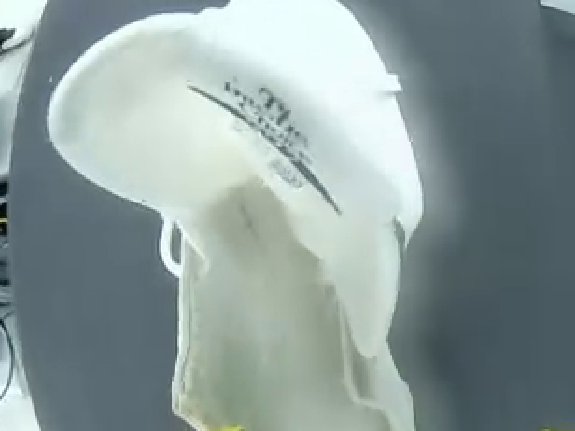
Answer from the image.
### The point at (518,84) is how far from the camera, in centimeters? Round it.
Around 20 centimeters

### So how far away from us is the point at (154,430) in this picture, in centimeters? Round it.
Around 23 centimeters

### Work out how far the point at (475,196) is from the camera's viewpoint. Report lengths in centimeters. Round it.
Around 20 centimeters

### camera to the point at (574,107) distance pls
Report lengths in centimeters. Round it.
Around 19 centimeters

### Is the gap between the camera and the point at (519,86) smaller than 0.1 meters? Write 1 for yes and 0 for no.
0

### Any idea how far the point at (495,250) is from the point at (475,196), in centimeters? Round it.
Around 3 centimeters

